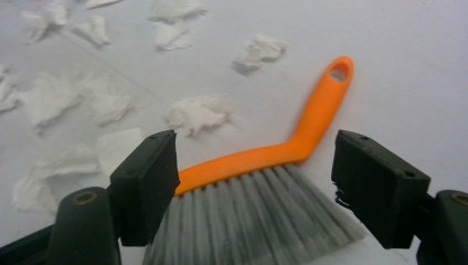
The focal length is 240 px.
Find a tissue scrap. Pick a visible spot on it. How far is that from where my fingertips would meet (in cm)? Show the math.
Where the fingertips would meet: at (252, 146), depth ≈ 11.2 cm
Tissue scrap: at (197, 113), depth ≈ 19.3 cm
Ahead = object depth - fingertip depth = 19.3 - 11.2 = 8.1 cm
Right of the fingertips ≈ -3.8 cm
Down from the fingertips ≈ -2.2 cm
Distance = sqrt(ahead^2 + right^2 + down^2) = sqrt(8.1^2 + (-3.8)^2 + (-2.2)^2) = 9.2 cm
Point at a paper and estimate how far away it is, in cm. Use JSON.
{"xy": [267, 46], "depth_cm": 23.1}
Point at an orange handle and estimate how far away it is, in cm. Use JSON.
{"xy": [227, 167], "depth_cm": 16.2}
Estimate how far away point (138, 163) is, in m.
0.073
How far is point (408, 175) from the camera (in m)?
0.067
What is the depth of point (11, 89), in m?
0.215
